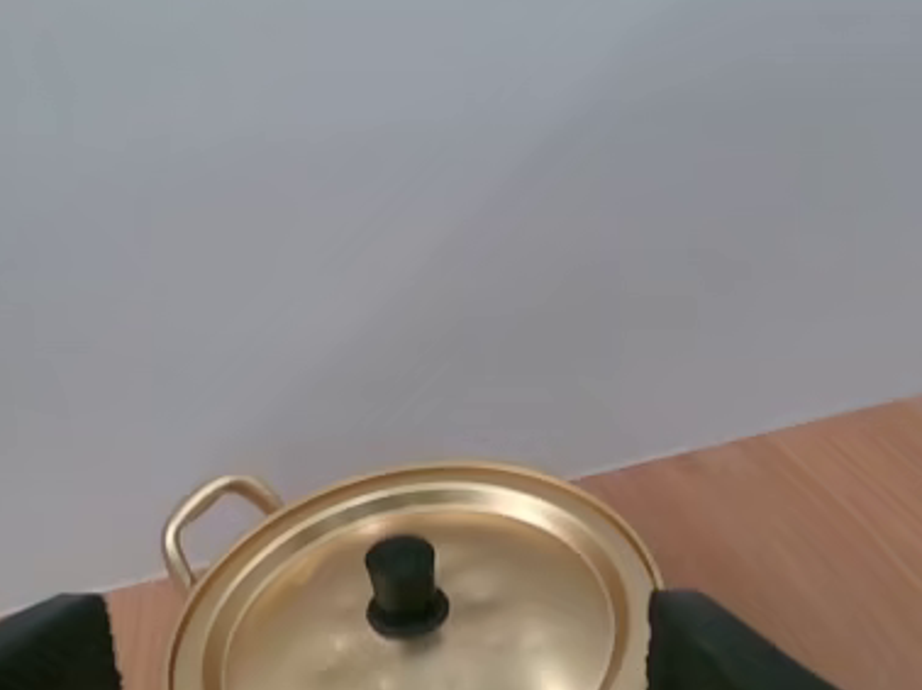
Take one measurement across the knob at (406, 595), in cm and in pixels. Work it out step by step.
Physical span ≈ 3.3 cm
Endpoints: (403, 534), (408, 637)
Span in the image = √((408 - 403)² + (637 - 534)²) = 103 px
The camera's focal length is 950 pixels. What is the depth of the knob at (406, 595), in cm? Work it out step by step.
Distance from the camera = focal length × physical span / span in the image = 950 × 3.3 / 103 = 30.4 cm
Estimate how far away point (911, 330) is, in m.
0.506
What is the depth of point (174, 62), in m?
0.355
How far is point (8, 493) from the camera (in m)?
0.430
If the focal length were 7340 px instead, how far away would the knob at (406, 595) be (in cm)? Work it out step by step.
Distance from the camera = focal length × physical span / span in the image = 7340 × 3.3 / 103 = 235.2 cm
